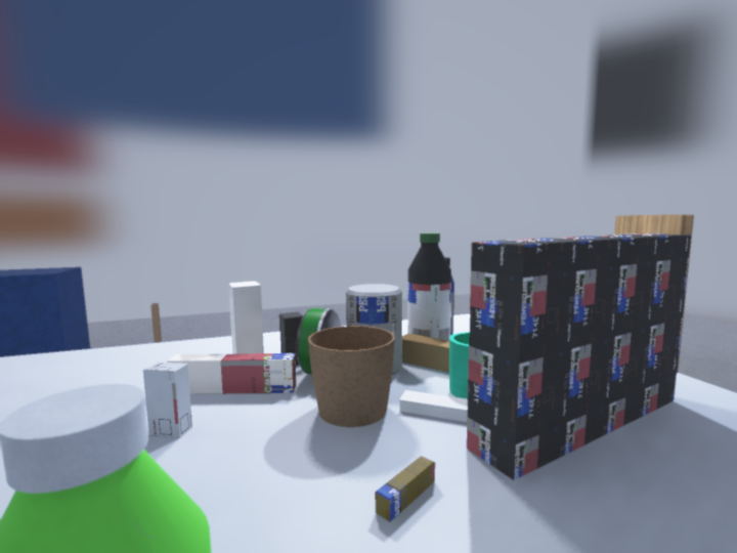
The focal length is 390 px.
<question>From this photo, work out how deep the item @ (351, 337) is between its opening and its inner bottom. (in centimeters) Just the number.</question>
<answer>7.7</answer>
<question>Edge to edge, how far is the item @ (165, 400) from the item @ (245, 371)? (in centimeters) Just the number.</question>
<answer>6.9</answer>
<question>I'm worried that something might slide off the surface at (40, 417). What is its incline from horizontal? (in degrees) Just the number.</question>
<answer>0</answer>
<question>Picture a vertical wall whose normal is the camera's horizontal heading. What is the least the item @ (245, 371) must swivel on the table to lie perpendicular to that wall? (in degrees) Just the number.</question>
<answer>90</answer>
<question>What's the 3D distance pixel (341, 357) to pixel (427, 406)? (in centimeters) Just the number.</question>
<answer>10.8</answer>
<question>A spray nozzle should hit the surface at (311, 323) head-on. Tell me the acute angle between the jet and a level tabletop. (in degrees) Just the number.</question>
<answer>49</answer>
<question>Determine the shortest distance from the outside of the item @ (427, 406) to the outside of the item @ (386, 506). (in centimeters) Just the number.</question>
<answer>9.5</answer>
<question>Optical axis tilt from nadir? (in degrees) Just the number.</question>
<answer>82</answer>
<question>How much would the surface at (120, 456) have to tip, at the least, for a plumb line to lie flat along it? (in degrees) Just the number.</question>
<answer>0</answer>
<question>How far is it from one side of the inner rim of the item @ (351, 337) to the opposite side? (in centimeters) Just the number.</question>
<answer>8.5</answer>
